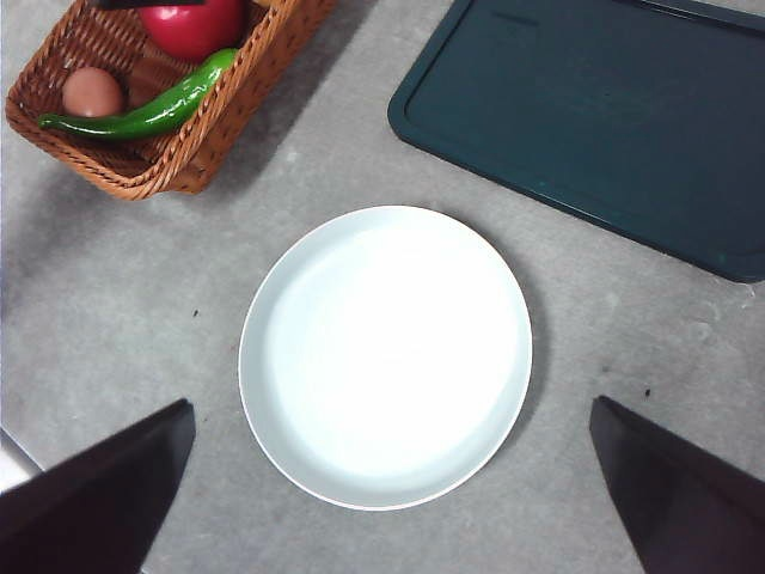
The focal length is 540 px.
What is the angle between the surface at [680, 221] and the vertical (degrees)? 88 degrees
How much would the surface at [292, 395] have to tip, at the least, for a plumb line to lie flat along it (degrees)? 86 degrees
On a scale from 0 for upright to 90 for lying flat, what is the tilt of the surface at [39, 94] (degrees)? 16 degrees
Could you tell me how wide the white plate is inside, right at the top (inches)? 7 inches
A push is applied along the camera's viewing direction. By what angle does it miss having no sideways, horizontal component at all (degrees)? 24 degrees
